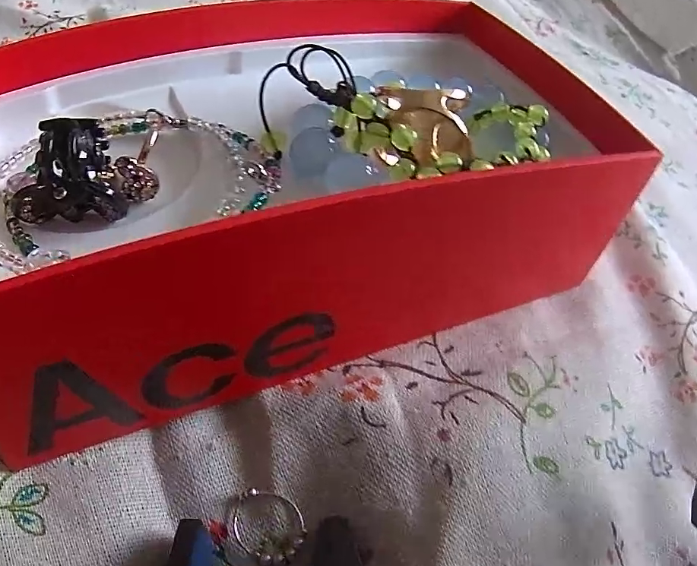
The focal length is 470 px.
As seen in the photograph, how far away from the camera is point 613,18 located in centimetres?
43.6

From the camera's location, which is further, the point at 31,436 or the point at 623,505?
the point at 623,505

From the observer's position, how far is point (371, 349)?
14.1 cm

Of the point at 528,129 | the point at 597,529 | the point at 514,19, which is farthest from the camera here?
the point at 514,19

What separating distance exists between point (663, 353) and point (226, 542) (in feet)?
0.494

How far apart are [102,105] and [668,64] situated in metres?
0.478

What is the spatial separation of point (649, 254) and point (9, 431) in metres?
0.219

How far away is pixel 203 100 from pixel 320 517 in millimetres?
113

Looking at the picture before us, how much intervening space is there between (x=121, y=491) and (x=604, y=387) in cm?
13.4

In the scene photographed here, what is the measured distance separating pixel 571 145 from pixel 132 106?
0.411 feet

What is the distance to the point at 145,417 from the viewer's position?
0.114 m

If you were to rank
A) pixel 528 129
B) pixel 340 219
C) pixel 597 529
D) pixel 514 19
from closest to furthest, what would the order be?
1. pixel 340 219
2. pixel 597 529
3. pixel 528 129
4. pixel 514 19

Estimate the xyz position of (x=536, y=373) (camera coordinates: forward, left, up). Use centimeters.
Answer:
(14.7, -5.2, -2.3)

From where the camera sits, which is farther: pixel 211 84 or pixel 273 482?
pixel 211 84

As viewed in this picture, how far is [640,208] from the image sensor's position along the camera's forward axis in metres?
0.220

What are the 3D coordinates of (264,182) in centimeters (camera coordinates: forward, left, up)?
(12.2, 1.8, 2.3)

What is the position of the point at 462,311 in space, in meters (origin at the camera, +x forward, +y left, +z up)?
(0.149, -0.031, -0.007)

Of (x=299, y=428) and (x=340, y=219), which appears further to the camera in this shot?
(x=299, y=428)

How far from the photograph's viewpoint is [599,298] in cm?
17.7

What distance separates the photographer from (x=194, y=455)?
0.390ft

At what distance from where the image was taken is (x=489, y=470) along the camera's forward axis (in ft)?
0.398

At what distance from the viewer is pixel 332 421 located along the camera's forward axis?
0.126m

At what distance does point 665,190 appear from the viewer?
24.9 cm
